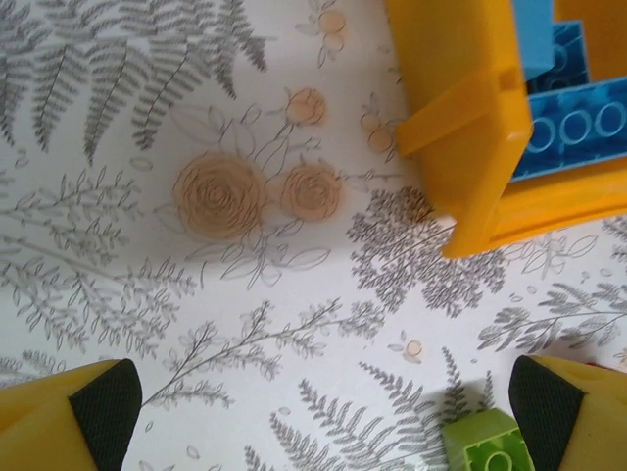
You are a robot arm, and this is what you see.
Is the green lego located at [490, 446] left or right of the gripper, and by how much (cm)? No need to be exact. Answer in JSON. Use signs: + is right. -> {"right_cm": 8}
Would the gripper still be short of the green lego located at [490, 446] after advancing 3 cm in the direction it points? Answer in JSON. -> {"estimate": true}
